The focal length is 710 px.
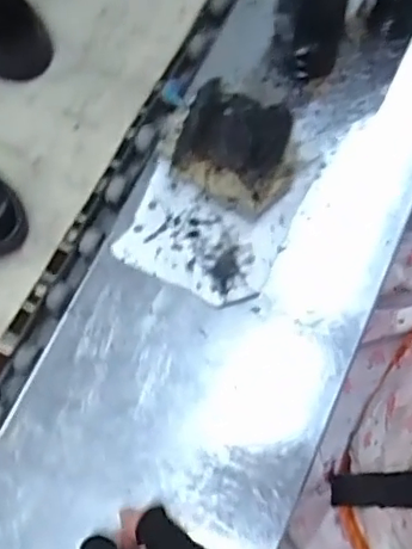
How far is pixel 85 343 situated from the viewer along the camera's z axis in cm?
57.4

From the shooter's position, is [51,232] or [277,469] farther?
[51,232]

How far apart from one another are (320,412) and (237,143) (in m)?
0.222

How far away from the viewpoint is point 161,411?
1.853 ft

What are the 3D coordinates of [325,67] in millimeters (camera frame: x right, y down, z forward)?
(110, -190, 651)

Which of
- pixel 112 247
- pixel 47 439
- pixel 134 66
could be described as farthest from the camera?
pixel 134 66

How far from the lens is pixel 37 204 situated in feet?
2.104

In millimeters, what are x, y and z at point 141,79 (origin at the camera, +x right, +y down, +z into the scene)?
(-63, -192, 700)

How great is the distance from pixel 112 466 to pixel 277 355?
6.23 inches

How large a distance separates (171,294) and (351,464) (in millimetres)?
201

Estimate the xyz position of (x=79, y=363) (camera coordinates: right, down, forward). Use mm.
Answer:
(-101, 71, 569)

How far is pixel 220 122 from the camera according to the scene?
560 millimetres

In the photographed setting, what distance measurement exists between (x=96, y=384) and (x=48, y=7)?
0.376 meters

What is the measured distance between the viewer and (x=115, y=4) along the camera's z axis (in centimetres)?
71.1

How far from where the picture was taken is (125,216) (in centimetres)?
61.1

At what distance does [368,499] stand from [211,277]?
21.4cm

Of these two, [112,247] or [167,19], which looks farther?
[167,19]

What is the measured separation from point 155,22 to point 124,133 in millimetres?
130

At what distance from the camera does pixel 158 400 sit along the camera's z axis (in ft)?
1.859

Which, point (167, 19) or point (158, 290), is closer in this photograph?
point (158, 290)

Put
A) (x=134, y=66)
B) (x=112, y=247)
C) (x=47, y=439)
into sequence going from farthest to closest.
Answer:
(x=134, y=66)
(x=112, y=247)
(x=47, y=439)

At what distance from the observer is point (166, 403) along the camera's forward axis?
0.566m

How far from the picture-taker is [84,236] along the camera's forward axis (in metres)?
0.631
